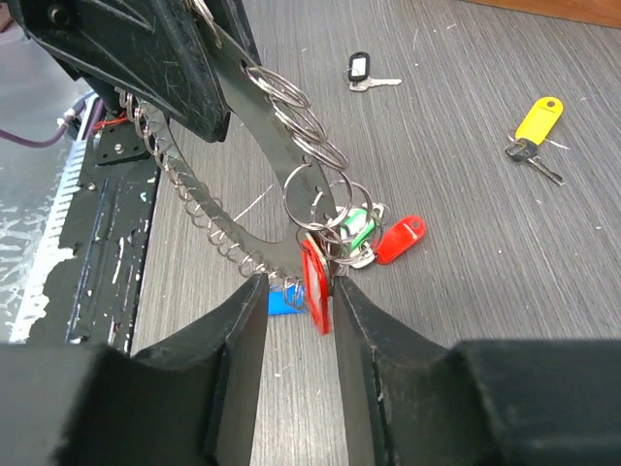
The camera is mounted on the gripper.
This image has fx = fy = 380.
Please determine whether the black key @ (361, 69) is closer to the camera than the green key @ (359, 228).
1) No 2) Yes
1) No
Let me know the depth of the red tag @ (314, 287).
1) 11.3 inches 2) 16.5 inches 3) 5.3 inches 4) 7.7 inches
3) 5.3 inches
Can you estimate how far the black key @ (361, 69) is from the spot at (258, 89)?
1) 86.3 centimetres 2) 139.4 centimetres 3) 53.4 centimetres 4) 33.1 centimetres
4) 33.1 centimetres
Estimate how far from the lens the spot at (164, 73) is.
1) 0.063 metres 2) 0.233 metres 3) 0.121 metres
3) 0.121 metres
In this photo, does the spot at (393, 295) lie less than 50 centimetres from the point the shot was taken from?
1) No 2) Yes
2) Yes
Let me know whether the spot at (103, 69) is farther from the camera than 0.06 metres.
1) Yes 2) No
1) Yes
